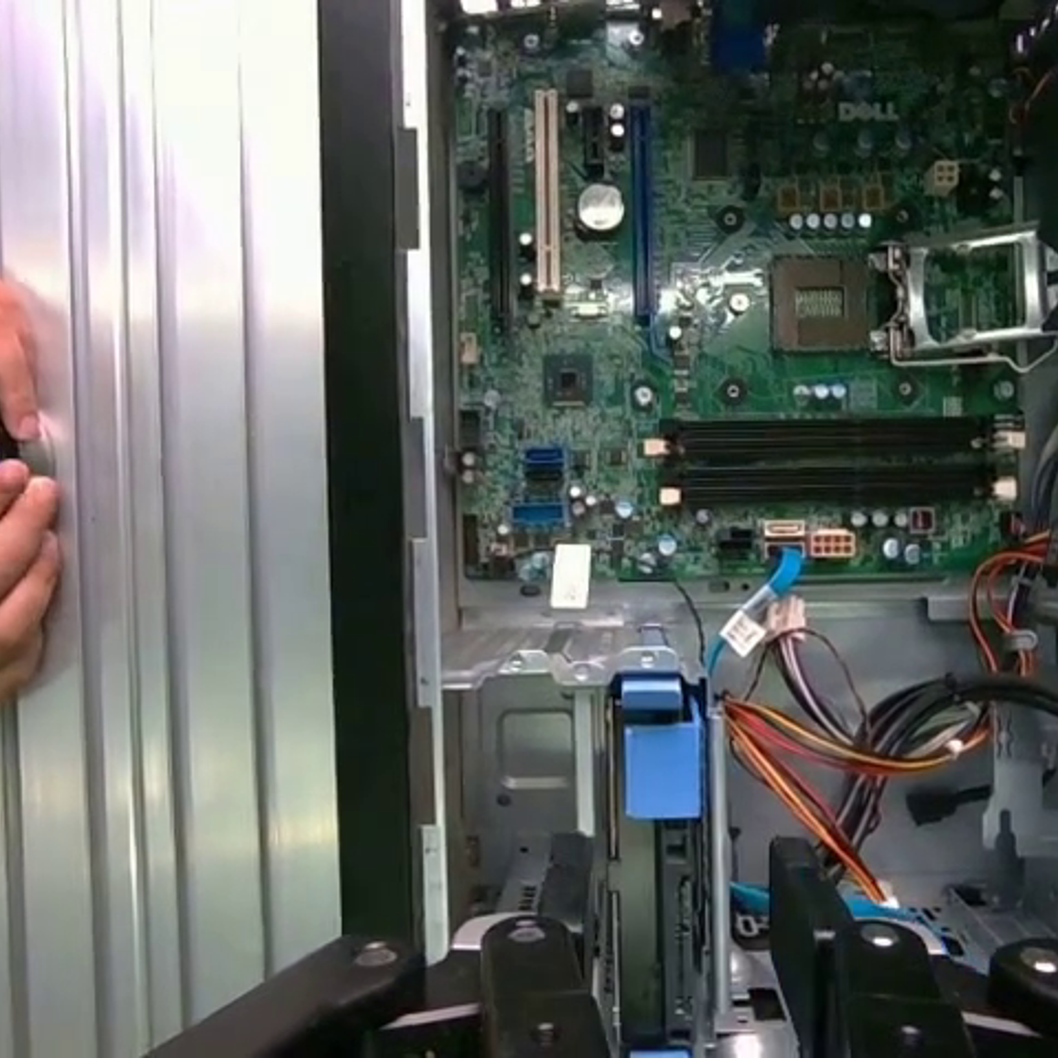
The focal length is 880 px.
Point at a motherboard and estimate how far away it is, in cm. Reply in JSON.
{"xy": [691, 395], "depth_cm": 37.8}
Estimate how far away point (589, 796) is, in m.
0.243
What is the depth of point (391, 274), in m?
0.223
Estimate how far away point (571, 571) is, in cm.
32.1
